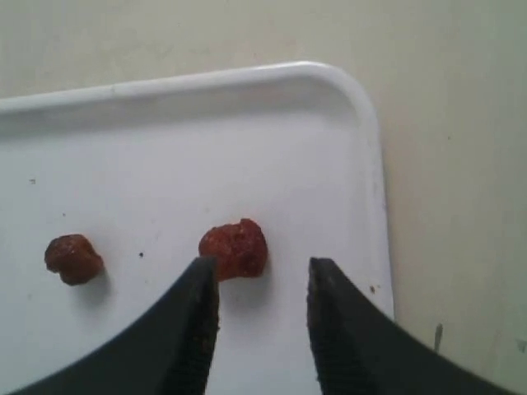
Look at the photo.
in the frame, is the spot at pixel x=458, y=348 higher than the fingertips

No

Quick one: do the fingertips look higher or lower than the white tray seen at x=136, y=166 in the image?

Lower

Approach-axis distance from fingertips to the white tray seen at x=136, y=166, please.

3.4 in

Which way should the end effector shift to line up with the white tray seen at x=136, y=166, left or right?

Left

